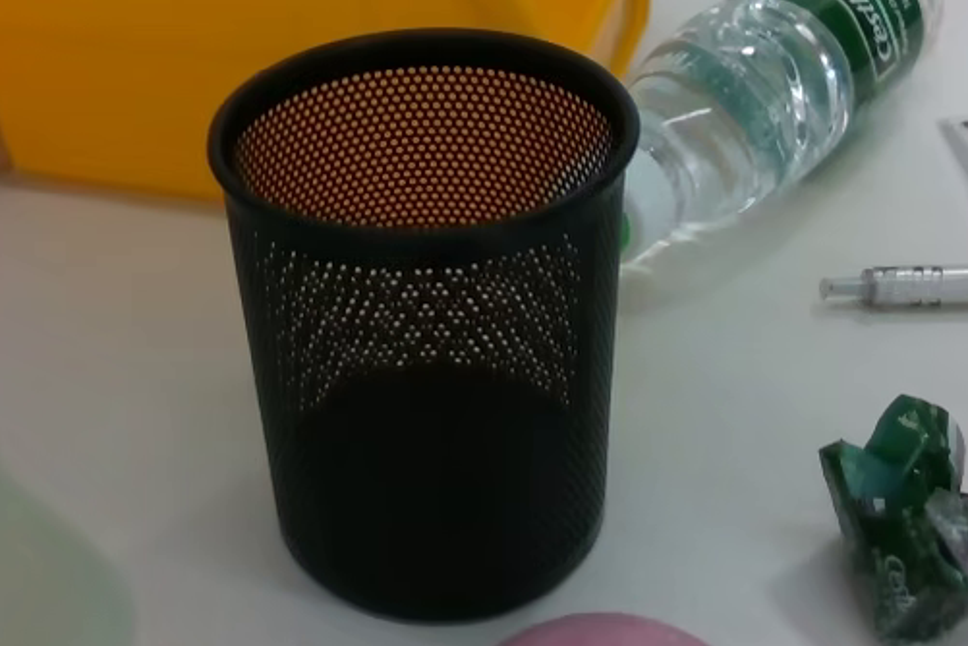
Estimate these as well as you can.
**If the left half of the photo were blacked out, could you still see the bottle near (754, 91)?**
Yes

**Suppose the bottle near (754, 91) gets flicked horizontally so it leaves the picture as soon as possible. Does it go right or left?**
Right

